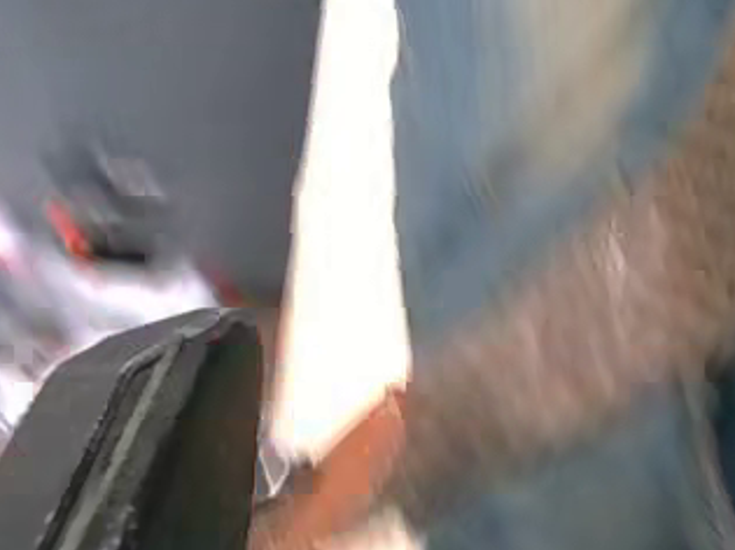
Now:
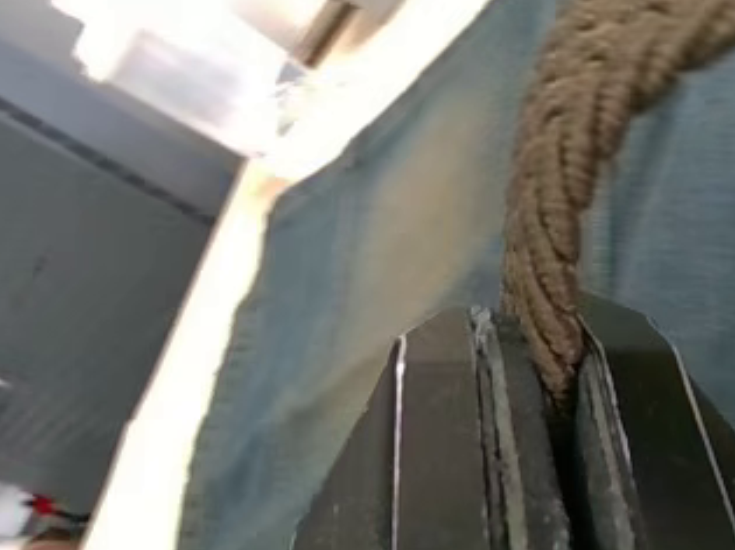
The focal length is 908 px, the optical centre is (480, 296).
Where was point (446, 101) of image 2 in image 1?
out of view
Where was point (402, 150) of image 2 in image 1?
out of view
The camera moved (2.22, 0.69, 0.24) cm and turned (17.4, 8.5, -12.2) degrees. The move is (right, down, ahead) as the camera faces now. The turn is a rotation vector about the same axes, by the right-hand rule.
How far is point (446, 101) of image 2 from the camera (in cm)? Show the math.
Match in image 1: out of view, so can't triangulate
Estimated depth ≈ 39.9 cm
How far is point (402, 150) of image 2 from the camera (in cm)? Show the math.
Match in image 1: out of view, so can't triangulate
Estimated depth ≈ 41.9 cm
